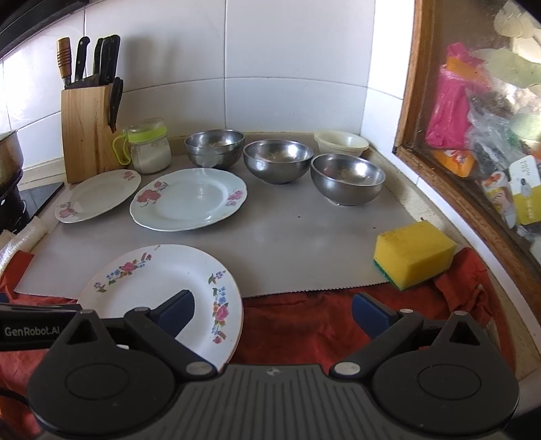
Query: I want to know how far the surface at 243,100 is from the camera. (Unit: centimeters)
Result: 48.1 cm
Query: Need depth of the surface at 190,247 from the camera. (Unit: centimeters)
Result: 26.0 cm
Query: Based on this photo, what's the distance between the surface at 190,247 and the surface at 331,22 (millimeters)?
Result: 524 mm
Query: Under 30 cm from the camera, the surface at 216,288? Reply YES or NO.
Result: YES
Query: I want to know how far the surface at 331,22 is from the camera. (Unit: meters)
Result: 0.380 m
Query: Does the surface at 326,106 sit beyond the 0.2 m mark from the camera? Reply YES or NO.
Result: YES
